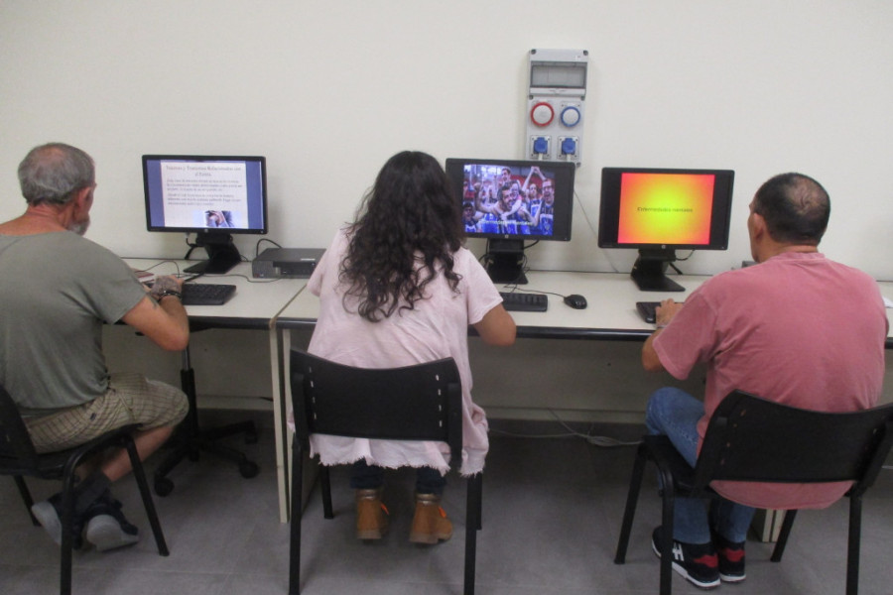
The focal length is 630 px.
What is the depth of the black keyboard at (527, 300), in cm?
195.0
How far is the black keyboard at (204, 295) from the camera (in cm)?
201.8
